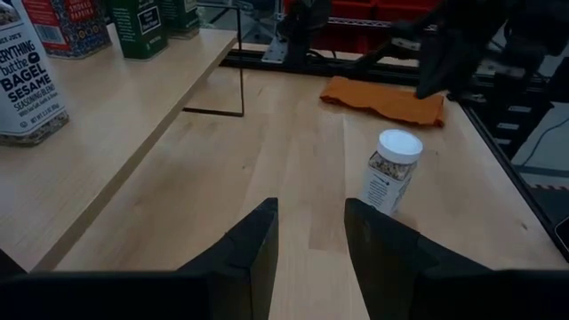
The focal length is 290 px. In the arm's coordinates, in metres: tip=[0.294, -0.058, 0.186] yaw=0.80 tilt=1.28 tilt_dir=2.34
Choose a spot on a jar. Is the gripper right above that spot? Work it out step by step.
Jar: at (390, 171)
Going straight down, the gripper lands: below the image
Error right in the image ≈ 0.107 m
Error up in the image ≈ 0.158 m
Image right, in the arm's axes = (cos(yaw), sin(yaw)) = (cos(0.80), sin(0.80)) = (0.697, 0.717)
Image up, in the arm's axes = (-sin(yaw), cos(yaw)) = (-0.717, 0.697)
Move = error right · image right + error up · image up = 0.107 · (0.697, 0.717) + 0.158 · (-0.717, 0.697) = (-0.039, 0.187) m
Target = tip + move = (0.294, -0.058) + (-0.039, 0.187) = (0.255, 0.129) m
Length of the move = √((-0.039)² + 0.187²) = 0.191 m
Lined up (within 0.02 m)? 0.191 ≥ 0.02, so no
